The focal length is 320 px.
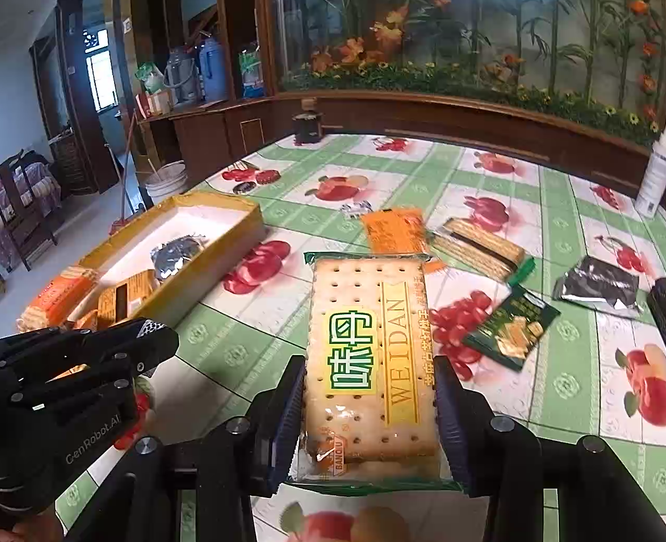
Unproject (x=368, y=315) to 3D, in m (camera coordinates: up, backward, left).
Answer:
(-0.017, -0.120, -0.013)

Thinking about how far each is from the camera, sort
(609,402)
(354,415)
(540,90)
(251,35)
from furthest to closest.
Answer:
(251,35)
(540,90)
(609,402)
(354,415)

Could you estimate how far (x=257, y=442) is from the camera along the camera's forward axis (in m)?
0.071

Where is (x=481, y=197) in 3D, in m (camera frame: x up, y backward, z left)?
(0.102, -0.397, -0.200)

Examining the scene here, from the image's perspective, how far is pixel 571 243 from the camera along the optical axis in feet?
1.007

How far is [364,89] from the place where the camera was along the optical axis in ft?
3.851

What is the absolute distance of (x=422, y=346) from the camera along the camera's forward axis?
4.32 inches

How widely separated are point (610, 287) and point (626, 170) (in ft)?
3.613

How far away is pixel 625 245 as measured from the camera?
29.4cm

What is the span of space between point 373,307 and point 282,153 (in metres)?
0.540

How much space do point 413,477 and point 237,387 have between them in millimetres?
168

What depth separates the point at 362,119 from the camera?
1233 millimetres

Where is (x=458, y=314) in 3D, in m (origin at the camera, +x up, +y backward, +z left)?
(-0.036, -0.248, -0.102)

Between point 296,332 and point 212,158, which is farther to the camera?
point 212,158

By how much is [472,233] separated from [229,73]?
5.104ft

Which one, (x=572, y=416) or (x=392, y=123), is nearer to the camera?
(x=572, y=416)

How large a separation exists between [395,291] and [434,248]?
20.9cm

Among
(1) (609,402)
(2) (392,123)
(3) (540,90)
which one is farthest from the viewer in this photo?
(2) (392,123)

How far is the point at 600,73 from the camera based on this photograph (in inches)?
28.08

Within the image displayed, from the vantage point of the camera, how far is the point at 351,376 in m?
0.106

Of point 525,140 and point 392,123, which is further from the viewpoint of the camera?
point 392,123

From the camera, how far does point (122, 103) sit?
1.713 metres

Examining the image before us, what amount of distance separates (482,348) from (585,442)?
16.9 cm
